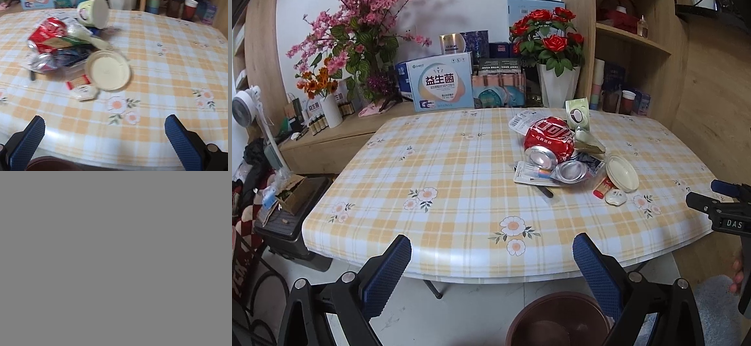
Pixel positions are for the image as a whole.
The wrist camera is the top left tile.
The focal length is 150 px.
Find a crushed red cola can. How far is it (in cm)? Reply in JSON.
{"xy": [47, 35], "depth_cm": 34.5}
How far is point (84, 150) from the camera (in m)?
0.219
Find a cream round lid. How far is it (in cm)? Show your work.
Position in the image: (108, 70)
Edge pixels: (85, 70), (130, 70)
Size in the image = 130 - 85 = 45 px
Physical size ≈ 9.9 cm
Distance from the camera = focal length × physical size / size in the image = 150 × 9.9 / 45 = 33.0 cm
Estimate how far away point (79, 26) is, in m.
0.355
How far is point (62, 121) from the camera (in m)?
0.248
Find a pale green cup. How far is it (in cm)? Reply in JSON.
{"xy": [94, 12], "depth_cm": 34.5}
